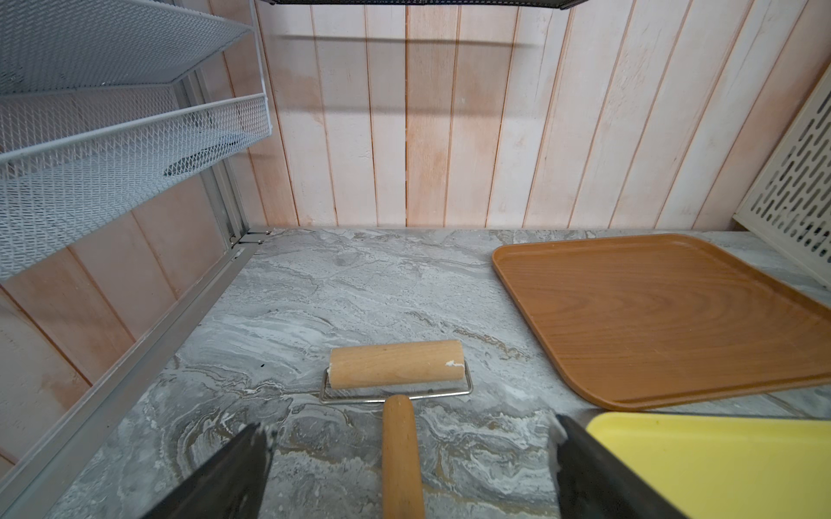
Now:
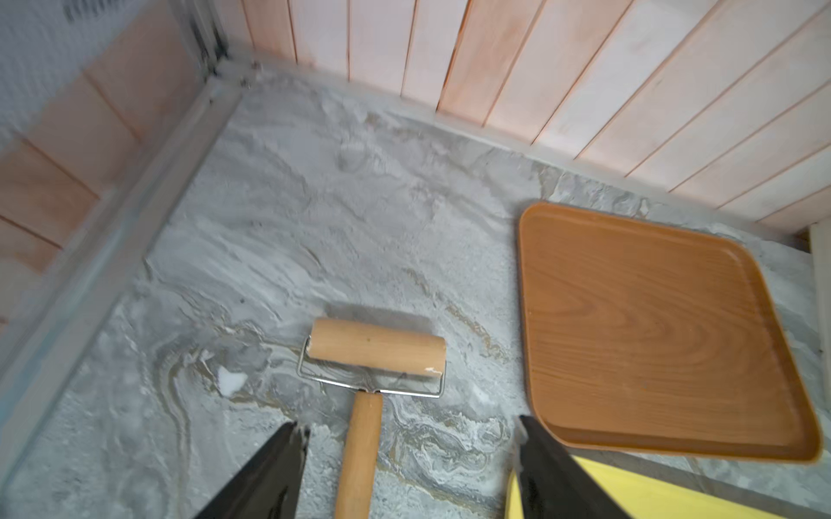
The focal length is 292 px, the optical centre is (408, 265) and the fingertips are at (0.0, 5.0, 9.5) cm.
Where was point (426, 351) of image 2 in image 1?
[442, 347]
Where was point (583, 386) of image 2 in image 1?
[616, 360]
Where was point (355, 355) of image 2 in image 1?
[374, 366]
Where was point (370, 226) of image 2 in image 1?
[371, 292]
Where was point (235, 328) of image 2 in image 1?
[256, 388]
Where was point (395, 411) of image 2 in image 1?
[431, 427]
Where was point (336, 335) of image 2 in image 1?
[353, 352]
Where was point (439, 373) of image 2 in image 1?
[461, 366]
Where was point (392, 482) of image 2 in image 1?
[448, 505]
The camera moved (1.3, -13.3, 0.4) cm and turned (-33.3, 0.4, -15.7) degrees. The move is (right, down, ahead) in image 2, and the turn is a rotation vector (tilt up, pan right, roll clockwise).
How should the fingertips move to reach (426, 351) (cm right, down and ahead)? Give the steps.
In image 1: (442, 347)
Lens distortion: small
Without the rotation = (442, 347) rotated by (33.3, -0.4, 15.7) degrees = (440, 181)
Parallax in y = 181 - 351 = -170 px
Pixels from centre = 181 - 265 = -84 px
Depth = (focal length × move down - pixels from centre × move ahead) / parallax = (292 × (-13.3) - (-84) × 0.4) / (-170) = (-3883.6 - (-33.6)) / (-170) = -3850 / (-170) = 22.6 cm
Right of the camera ≈ 1.4 cm
Down from the camera ≈ 6.3 cm
From the fingertips = (right, down, depth) - fingertips = (1.4, 6.3, 22.6) - (0.0, 5.0, 9.5) = (1.4, 1.3, 13.1) cm
Is that point where the fingertips would close? no
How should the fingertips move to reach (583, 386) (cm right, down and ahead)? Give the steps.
In image 1: (616, 360)
Lens distortion: small
Without the rotation = (616, 360) rotated by (33.3, -0.4, 15.7) degrees = (591, 237)
Parallax in y = 237 - 386 = -149 px
Pixels from centre = 237 - 265 = -28 px
Depth = (focal length × move down - pixels from centre × move ahead) / parallax = (292 × (-13.3) - (-28) × 0.4) / (-149) = (-3883.6 - (-11.2)) / (-149) = -3872.4 / (-149) = 26.0 cm
Right of the camera ≈ 15.7 cm
Down from the camera ≈ 10.2 cm
From the fingertips = (right, down, depth) - fingertips = (15.7, 10.2, 26.0) - (0.0, 5.0, 9.5) = (15.7, 5.2, 16.5) cm
Is that point where the fingertips would close? no
